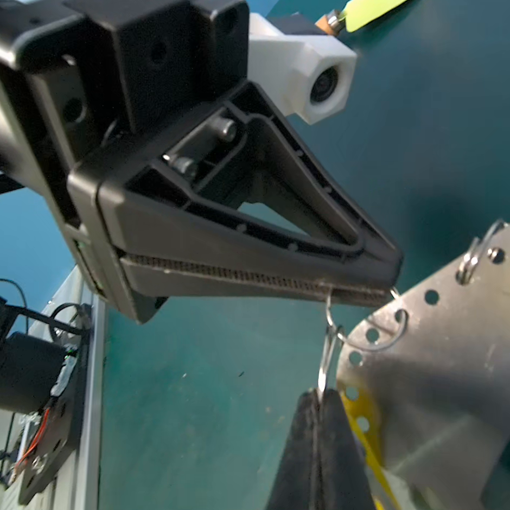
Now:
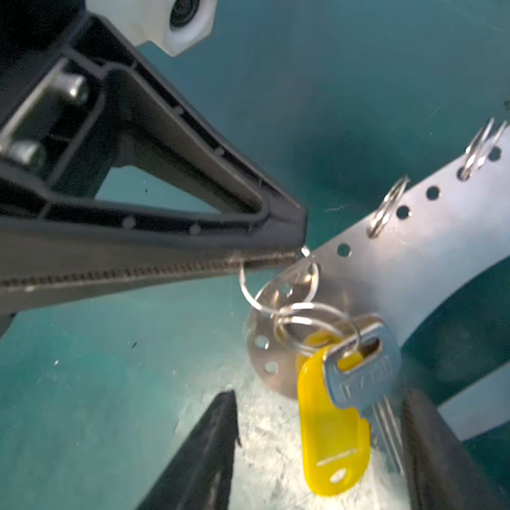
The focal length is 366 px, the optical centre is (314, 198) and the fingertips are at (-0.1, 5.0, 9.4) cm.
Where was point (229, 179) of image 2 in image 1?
[332, 213]
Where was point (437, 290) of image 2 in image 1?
out of view
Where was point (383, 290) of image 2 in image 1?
[481, 349]
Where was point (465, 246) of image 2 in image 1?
out of view
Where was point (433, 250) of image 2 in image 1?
out of view
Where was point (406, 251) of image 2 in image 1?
[508, 303]
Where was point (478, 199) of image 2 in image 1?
out of view
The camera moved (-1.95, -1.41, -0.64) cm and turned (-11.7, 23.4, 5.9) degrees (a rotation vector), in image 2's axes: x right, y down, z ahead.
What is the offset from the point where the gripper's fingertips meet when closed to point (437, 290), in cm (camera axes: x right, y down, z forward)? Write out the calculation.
Match in image 1: out of view, so can't triangulate
Estimated depth ≈ 11.6 cm
Right of the camera ≈ 3.9 cm
Down from the camera ≈ 2.7 cm
Offset = (right, down, depth) - fingertips = (3.9, 2.7, 11.6) - (-0.1, 5.0, 9.4) = (4.0, -2.3, 2.2) cm
Between the fingers? no
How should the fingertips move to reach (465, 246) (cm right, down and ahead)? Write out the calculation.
Match in image 1: out of view, so can't triangulate
Estimated depth ≈ 11.4 cm
Right of the camera = (x - centre x) * depth / focal length = (465 - 314) * 11.4 / 366 = 4.7 cm
Down from the camera = (y - centre y) * depth / focal length = (246 - 198) * 11.4 / 366 = 1.5 cm
Offset = (right, down, depth) - fingertips = (4.7, 1.5, 11.4) - (-0.1, 5.0, 9.4) = (4.8, -3.5, 2.0) cm
Between the fingers? no
